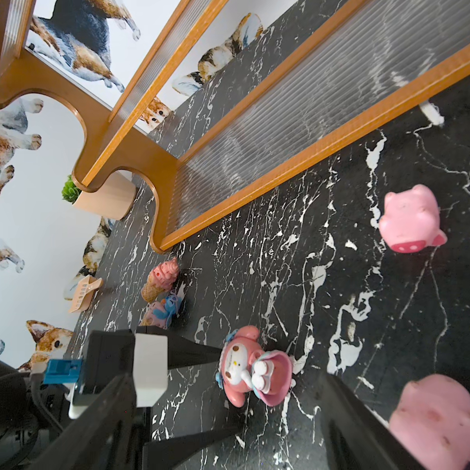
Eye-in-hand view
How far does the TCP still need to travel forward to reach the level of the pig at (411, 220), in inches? Around 3.5 in forward.
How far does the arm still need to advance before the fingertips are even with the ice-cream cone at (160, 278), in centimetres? About 25.2 cm along the axis.
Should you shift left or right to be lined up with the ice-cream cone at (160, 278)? I'm going with left.
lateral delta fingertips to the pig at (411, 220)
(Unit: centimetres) I'd say 11.4 cm right.
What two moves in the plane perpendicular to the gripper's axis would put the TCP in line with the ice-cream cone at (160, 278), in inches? The gripper should go 3.8 in left and 5.1 in down.
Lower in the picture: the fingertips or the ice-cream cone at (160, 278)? The fingertips are lower in the picture.
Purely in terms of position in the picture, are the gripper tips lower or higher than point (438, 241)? The gripper tips are lower in the picture.
